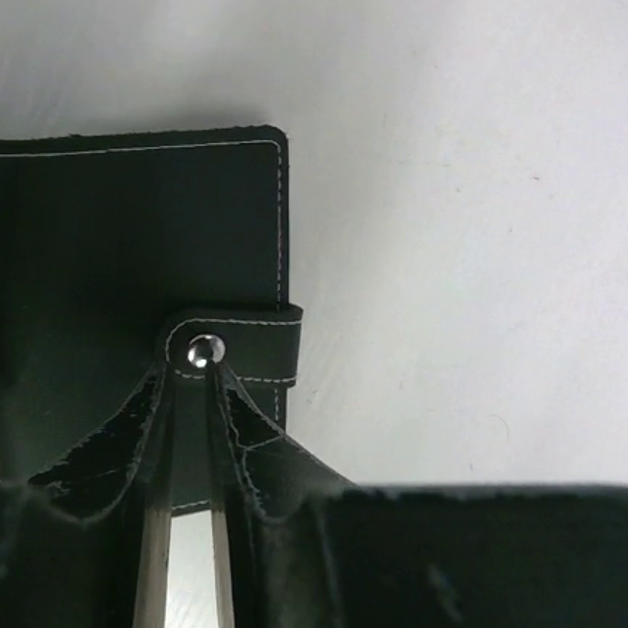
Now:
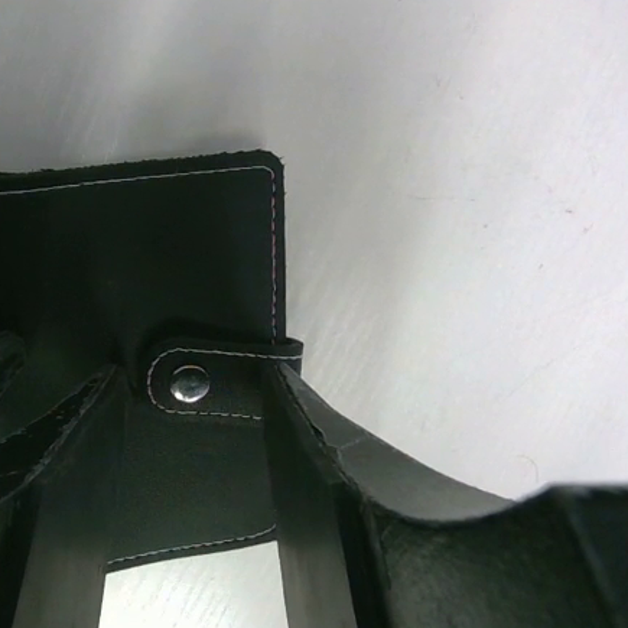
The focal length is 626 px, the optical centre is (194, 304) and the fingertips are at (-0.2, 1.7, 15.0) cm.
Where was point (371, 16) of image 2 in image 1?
out of view
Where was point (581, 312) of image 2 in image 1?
[547, 276]
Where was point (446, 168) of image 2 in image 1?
[423, 134]
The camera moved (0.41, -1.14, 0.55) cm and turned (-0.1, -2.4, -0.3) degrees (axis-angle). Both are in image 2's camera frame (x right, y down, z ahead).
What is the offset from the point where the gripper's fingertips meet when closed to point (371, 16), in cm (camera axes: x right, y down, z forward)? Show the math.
Match in image 1: out of view, so can't triangulate
Depth by eye ≈ 15.1 cm
Right of the camera = (x - centre x) · depth / focal length = (371 - 194) · 15.1 / 626 = 4.3 cm
Down from the camera = (y - centre y) · depth / focal length = (16 - 304) · 15.1 / 626 = -6.9 cm
From the fingertips = (right, down, depth) - fingertips = (4.3, -6.9, 15.1) - (-0.2, 1.7, 15.0) = (4.5, -8.6, 0.1) cm
If I closed now, would that point be between the fingertips? no
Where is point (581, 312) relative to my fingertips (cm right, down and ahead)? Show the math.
Match in image 1: (547, 276)
Lens distortion: small
Without the rotation = (547, 276) rotated by (0.1, 2.4, 0.3) degrees = (583, 276)
Parallax in y = 276 - 312 = -36 px
Pixels from centre = 276 - 304 = -28 px
Depth = (focal length · move down - pixels from centre · move ahead) / parallax = (626 · (-1.14) - (-28) · 0.55) / (-36) = (-713.64 - (-15.4)) / (-36) = -698.24 / (-36) = 19.4 cm
Right of the camera = (x - centre x) · depth / focal length = (581 - 194) · 19.4 / 626 = 12.0 cm
Down from the camera = (y - centre y) · depth / focal length = (312 - 304) · 19.4 / 626 = 0.2 cm
From the fingertips = (right, down, depth) - fingertips = (12.0, 0.2, 19.4) - (-0.2, 1.7, 15.0) = (12.2, -1.5, 4.4) cm
If I closed now, would that point be between the fingertips? no
